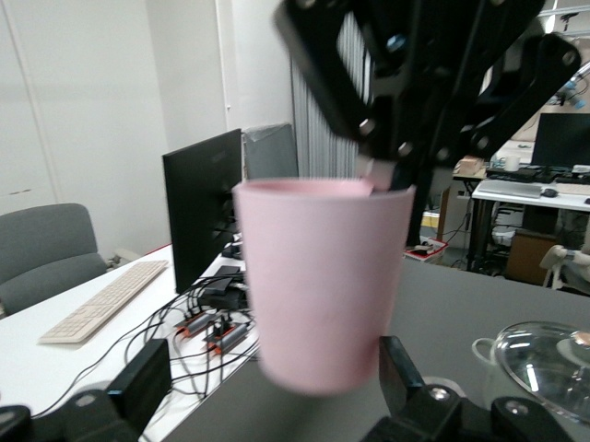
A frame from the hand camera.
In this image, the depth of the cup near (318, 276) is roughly 0.13 metres.
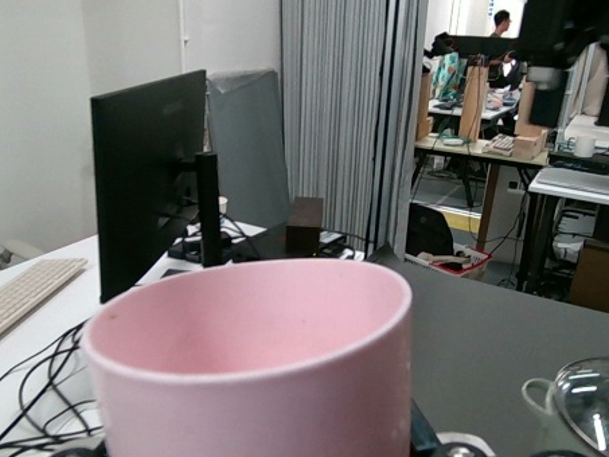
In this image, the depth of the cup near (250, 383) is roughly 0.08 metres.
